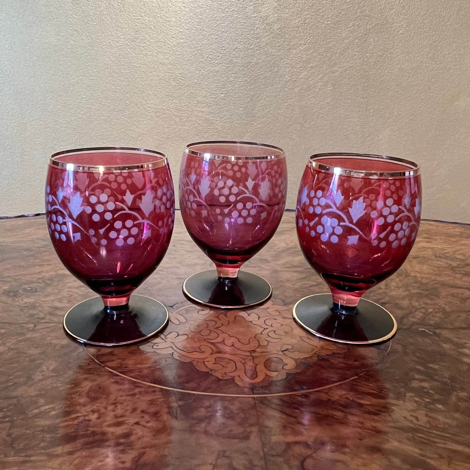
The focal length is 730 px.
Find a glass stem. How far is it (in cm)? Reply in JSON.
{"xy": [345, 302], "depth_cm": 36.4}
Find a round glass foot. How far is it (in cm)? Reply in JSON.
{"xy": [115, 323], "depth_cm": 34.3}
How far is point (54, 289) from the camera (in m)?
0.381
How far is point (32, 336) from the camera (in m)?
0.331
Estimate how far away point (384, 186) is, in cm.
32.5
